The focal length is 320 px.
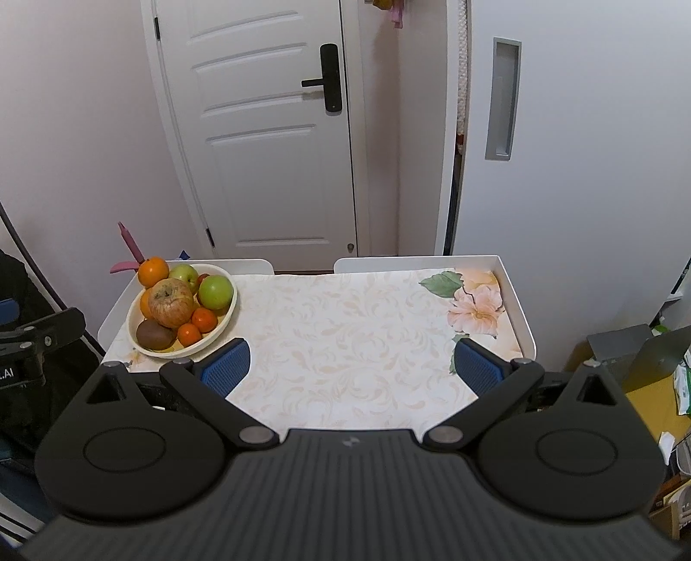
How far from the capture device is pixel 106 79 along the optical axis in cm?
77.2

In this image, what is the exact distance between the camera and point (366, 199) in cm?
143.6

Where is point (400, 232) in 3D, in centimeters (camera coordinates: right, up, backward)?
(22.6, 14.4, -141.0)

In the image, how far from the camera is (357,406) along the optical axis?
36.3 centimetres

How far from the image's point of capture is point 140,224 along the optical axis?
111.2 cm

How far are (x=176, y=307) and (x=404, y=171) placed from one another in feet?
2.947

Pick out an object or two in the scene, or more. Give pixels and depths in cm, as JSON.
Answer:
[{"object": "table", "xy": [516, 302], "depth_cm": 42.3}, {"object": "cream bowl", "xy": [216, 330], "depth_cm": 42.0}, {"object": "floral cloth", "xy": [346, 328], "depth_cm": 45.9}]

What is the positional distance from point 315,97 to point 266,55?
10.73 inches

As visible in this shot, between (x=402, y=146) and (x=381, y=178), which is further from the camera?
(x=381, y=178)

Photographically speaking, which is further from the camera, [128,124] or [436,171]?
[128,124]

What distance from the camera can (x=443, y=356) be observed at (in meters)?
0.408

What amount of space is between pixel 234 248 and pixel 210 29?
111.6cm

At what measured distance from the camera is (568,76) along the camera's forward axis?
1.179 ft

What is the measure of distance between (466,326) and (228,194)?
1.321m

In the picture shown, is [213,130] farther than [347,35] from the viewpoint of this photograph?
Yes

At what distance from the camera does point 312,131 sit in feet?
4.075

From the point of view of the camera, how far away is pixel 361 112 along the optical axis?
1178 mm

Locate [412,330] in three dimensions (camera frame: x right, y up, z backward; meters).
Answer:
(0.090, -0.093, -0.449)
